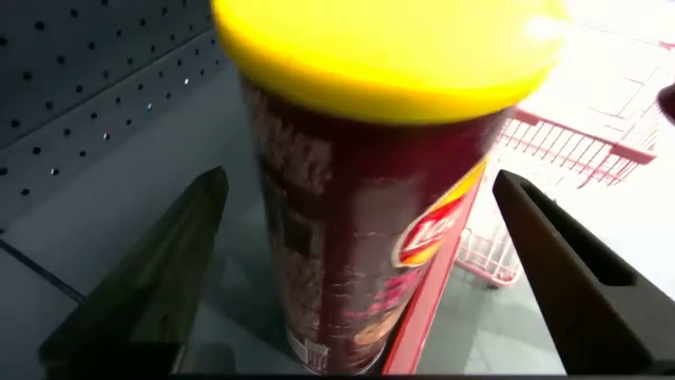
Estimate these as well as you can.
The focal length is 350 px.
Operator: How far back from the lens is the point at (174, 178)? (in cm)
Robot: roughly 31.1 centimetres
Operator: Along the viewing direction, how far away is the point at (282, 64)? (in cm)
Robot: roughly 5.6 centimetres
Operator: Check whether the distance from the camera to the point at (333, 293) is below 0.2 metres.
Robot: yes
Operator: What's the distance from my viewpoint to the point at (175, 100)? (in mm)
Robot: roughly 360 millimetres
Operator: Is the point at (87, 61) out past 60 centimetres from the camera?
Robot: no
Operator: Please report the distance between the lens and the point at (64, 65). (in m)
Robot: roughly 0.257 metres
